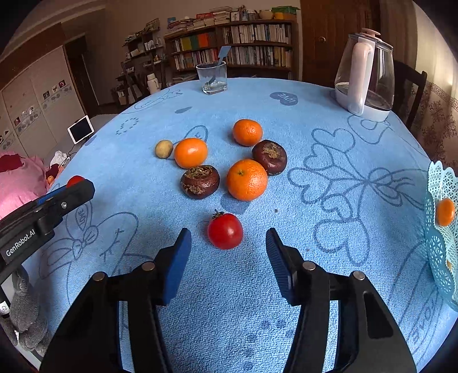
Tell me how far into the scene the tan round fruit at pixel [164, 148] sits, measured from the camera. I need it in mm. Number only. 224
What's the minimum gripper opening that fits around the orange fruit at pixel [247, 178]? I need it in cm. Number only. 3.8
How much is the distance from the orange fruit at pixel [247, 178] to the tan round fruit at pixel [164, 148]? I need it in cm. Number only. 13.1
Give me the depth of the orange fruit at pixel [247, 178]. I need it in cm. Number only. 15.5
